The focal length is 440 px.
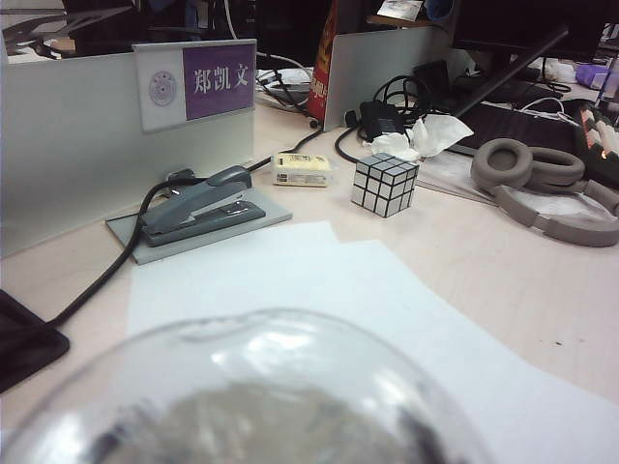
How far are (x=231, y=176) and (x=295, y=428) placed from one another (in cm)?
27.3

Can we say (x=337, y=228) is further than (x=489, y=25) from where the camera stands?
No

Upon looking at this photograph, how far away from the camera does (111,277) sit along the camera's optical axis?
0.39 metres

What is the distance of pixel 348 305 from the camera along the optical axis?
1.287 feet

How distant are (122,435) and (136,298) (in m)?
0.31

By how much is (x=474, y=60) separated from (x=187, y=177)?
1069mm

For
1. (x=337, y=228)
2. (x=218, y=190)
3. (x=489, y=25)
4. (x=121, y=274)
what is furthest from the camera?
(x=489, y=25)

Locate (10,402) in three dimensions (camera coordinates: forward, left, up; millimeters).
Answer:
(277, 195, -107)

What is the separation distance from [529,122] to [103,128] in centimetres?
80.2

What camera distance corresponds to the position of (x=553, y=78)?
1492 millimetres

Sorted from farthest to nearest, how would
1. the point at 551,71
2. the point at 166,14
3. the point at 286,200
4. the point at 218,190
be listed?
1. the point at 166,14
2. the point at 551,71
3. the point at 286,200
4. the point at 218,190

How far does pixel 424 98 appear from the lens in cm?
104.1

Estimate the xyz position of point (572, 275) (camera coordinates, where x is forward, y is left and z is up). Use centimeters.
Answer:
(47.6, -27.4, -4.5)

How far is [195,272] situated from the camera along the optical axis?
1.352 feet

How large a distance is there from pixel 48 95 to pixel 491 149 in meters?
0.55

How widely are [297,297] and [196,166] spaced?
261 mm

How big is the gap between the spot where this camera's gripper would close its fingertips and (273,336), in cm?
26.0

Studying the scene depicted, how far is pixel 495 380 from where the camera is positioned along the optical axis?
0.34 m

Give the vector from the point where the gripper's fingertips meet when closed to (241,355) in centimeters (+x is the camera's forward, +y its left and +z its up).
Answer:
(23.5, 4.8, -5.4)

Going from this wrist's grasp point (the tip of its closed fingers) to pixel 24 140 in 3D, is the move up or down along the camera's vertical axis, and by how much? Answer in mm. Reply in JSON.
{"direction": "up", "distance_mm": 118}

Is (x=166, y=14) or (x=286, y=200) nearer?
(x=286, y=200)

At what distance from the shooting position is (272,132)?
0.77m

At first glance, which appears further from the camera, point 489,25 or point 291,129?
point 489,25

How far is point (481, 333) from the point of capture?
0.38m

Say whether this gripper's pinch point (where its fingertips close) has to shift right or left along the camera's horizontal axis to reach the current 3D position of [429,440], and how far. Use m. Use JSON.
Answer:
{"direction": "right", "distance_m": 0.030}

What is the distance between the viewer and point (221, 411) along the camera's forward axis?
0.944 feet

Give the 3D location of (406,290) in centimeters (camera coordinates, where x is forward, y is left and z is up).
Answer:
(42.1, -8.5, -5.5)
